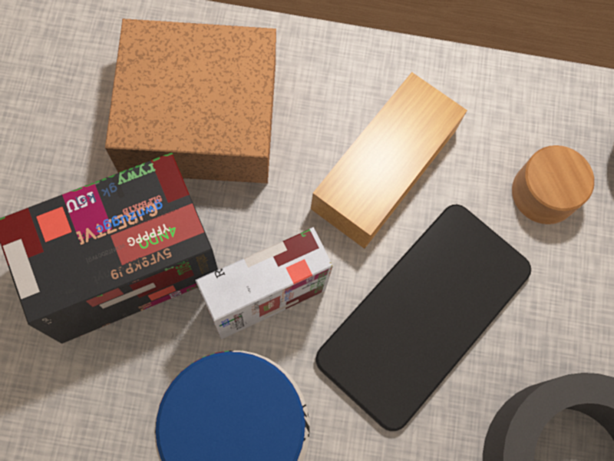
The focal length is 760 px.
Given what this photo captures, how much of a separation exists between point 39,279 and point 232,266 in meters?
0.114

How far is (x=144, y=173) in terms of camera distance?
47.0 cm

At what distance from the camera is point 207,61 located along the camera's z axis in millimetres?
524

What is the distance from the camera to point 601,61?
4.468 feet

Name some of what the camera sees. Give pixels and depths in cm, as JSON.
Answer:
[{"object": "cylinder", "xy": [552, 184], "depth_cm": 52.6}, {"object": "box", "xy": [106, 250], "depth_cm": 45.5}, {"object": "phone", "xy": [423, 317], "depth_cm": 52.1}]

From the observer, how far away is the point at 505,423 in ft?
1.554

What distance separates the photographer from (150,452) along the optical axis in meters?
0.495

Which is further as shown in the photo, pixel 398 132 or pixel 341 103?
pixel 341 103

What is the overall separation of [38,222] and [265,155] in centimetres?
14.9

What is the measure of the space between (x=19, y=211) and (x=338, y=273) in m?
0.215

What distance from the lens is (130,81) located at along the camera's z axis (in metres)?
0.516

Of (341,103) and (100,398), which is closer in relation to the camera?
(100,398)

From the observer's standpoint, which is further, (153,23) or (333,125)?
(333,125)

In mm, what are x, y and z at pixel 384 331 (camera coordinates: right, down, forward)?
(53, 69, 517)

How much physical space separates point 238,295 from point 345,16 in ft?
3.315

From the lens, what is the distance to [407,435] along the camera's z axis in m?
0.505

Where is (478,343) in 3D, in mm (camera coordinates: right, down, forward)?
(119, 78, 525)

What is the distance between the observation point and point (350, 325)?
1.695 feet
